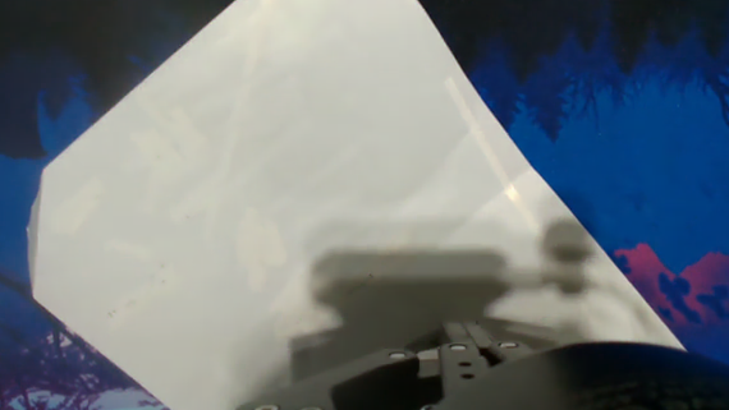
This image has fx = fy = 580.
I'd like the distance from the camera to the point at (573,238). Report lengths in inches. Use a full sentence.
The camera is separated from the point at (573,238) by 11.6 inches.
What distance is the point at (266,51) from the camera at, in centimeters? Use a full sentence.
The distance between the lens and the point at (266,51) is 24.7 centimeters.
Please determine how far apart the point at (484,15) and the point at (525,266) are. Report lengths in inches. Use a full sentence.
The segment joining the point at (484,15) and the point at (525,266) has a length of 5.0 inches.
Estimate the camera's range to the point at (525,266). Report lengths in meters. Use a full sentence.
The distance between the lens and the point at (525,266) is 0.295 meters.
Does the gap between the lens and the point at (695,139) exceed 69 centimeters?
nope
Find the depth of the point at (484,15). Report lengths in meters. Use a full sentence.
The point at (484,15) sits 0.286 meters from the camera.
